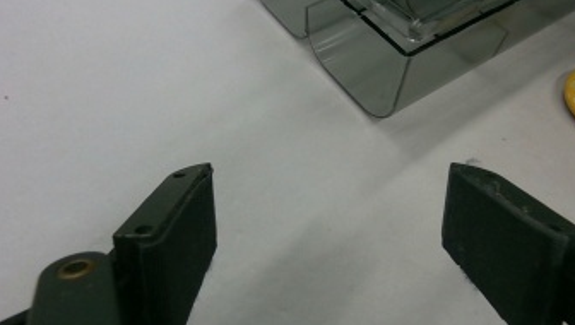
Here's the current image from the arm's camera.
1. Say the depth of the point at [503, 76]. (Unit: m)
Around 0.174 meters
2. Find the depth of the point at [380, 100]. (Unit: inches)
Around 5.8 inches
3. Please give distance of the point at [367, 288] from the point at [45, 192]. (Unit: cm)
Around 13.3 centimeters
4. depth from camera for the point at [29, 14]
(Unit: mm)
Around 216 millimeters
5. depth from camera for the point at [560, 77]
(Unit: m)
Around 0.172 meters
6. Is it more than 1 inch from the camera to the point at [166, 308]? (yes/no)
Yes
